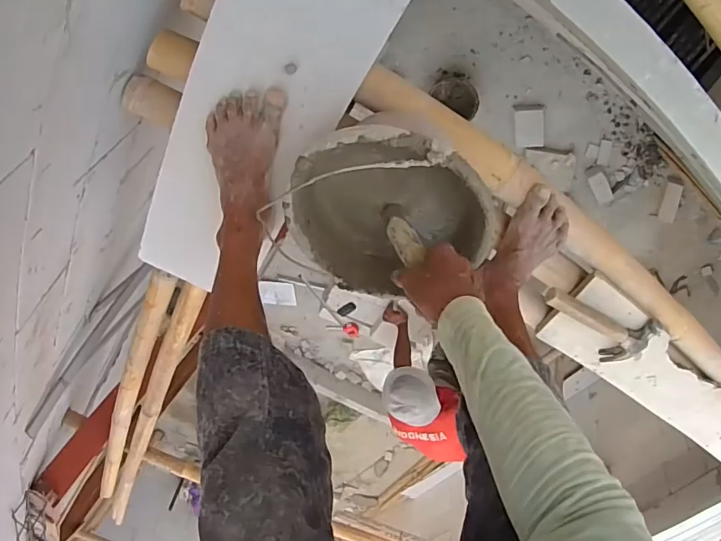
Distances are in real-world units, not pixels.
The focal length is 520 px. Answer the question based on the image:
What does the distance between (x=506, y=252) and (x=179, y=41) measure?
60.1 cm

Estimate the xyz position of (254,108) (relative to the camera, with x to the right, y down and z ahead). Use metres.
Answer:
(-0.128, -0.202, 0.604)

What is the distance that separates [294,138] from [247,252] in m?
0.160

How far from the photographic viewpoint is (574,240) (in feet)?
2.493

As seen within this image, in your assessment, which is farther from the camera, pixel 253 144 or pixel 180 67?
pixel 180 67

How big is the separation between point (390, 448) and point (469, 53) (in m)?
3.205

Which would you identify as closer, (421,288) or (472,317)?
(472,317)

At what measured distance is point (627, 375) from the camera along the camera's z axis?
0.923m

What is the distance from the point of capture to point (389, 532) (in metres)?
1.929

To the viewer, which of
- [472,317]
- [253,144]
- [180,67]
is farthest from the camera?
[180,67]

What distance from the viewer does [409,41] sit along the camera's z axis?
93.63 inches

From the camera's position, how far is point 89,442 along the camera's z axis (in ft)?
4.971

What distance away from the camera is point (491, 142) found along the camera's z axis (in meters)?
0.710

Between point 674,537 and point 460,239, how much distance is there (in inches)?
70.94

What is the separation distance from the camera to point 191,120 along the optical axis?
0.631m

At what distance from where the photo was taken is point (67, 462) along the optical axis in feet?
4.613

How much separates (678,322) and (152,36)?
39.95 inches

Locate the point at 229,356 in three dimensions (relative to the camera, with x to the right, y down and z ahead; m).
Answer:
(-0.131, 0.084, 0.495)

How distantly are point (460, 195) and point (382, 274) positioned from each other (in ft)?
0.485

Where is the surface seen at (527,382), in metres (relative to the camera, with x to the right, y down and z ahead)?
(0.139, 0.090, 0.402)

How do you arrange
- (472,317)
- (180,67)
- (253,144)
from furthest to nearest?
(180,67), (253,144), (472,317)

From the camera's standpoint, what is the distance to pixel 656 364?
88.8 cm
